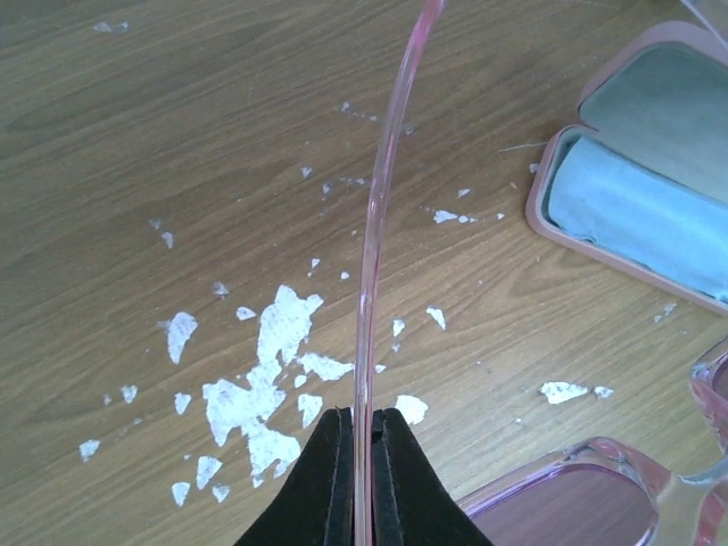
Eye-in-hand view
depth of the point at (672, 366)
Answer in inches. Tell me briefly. The point at (672, 366) sits about 10.8 inches away.
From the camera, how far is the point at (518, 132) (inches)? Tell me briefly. Depth: 10.7 inches.
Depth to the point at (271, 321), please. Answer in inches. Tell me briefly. That's 9.7 inches.
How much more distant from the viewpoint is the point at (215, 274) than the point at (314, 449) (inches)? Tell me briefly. By about 6.7 inches.
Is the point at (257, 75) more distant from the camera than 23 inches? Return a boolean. False
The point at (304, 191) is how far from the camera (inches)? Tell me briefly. It's roughly 10.0 inches from the lens.
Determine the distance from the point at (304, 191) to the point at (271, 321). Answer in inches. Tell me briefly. About 3.0 inches.
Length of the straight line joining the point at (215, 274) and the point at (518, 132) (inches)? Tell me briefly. Approximately 7.8 inches.
